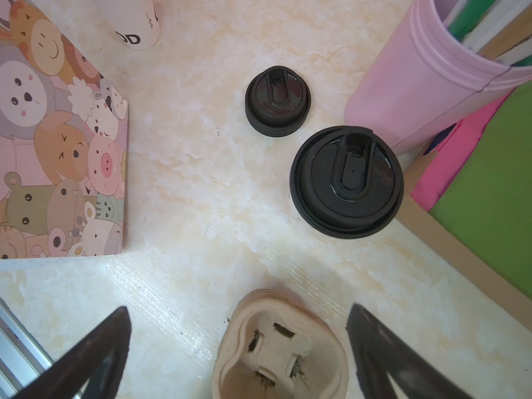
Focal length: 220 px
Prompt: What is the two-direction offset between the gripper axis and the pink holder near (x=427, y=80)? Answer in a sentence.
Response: The offset is 16.0 centimeters to the right and 8.2 centimeters up.

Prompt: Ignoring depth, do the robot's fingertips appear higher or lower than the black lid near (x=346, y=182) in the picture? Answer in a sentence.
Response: In the picture, the robot's fingertips appear lower than the black lid near (x=346, y=182).

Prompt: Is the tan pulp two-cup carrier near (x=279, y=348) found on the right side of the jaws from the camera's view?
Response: yes

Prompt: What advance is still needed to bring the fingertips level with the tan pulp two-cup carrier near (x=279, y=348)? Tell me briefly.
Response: Approximately 7.6 centimeters.

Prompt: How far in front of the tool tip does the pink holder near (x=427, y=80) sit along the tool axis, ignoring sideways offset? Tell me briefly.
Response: Still 14.8 centimeters.

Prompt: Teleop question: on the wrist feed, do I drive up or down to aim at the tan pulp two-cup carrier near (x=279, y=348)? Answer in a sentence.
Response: It has to go down to point at the tan pulp two-cup carrier near (x=279, y=348).

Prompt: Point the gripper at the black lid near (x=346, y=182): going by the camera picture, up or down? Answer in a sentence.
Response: Shift up.

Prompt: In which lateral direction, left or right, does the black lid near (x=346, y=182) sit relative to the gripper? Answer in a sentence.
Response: The answer is right.

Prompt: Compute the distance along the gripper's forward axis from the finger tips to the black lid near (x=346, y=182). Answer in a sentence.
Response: It's 9.6 centimeters.

